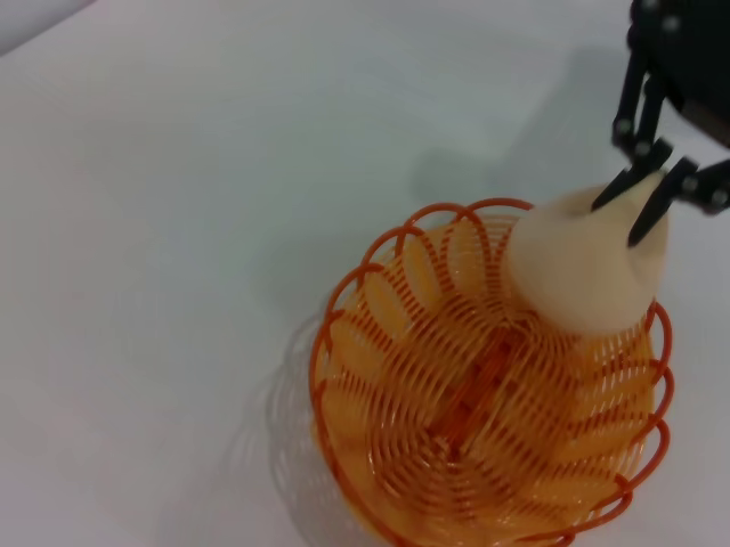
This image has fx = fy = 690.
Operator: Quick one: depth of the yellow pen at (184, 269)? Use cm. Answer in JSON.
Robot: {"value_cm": null}
Operator: Can you see the basket? Answer in JSON.
Robot: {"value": true}
Operator: Give the 3D distance separating the spot at pixel (565, 72) and the spot at pixel (432, 201). Use cm. Answer in JSON.
Robot: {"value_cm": 16.8}
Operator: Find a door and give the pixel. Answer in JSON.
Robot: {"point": null}
